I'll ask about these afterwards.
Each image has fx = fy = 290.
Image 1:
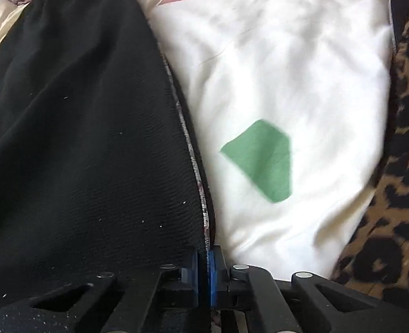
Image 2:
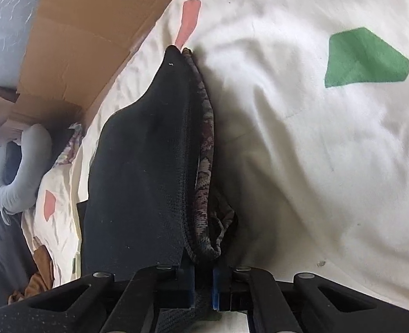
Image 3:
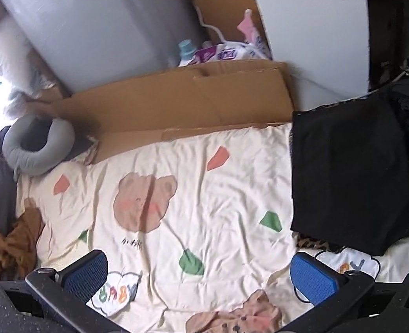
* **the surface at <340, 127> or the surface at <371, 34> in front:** surface at <340, 127>
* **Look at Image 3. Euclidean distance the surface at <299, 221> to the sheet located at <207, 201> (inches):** 9.9
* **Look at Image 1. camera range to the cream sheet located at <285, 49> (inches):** 8.5
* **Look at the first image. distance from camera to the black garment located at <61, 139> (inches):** 7.7
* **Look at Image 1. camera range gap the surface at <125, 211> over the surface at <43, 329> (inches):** 4.3
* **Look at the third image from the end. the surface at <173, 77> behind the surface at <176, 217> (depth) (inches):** 3.3
